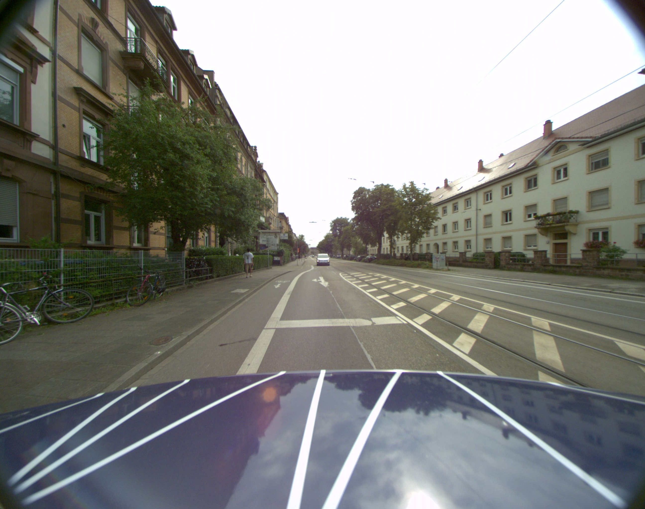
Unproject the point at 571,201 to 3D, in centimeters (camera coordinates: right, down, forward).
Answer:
(2124, -474, 1942)

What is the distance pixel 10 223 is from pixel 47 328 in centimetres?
620

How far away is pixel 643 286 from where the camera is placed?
1057 centimetres

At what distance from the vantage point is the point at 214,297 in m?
8.17

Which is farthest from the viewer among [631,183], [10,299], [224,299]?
[631,183]

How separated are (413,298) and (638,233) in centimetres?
1982

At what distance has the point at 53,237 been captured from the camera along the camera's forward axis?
8.55 metres

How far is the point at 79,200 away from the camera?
31.1 feet

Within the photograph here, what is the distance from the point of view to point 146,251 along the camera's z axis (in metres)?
13.4

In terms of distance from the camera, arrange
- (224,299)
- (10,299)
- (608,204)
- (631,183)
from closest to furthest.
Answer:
(10,299) < (224,299) < (631,183) < (608,204)

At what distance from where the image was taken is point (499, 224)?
26749mm

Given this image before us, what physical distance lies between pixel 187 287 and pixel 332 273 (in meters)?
12.0

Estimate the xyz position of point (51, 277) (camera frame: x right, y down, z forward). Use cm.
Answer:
(-573, 44, 476)

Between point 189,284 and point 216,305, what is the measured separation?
325 centimetres

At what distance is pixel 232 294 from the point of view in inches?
346

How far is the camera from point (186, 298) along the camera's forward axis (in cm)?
803

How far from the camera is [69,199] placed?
9.12 m

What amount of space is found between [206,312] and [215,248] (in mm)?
15571

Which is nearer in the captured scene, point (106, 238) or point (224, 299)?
point (224, 299)

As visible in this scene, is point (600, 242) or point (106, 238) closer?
point (106, 238)

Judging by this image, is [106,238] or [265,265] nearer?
[106,238]

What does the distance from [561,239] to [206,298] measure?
29422mm

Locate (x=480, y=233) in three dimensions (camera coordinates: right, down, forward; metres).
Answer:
(20.59, -3.17, 29.80)
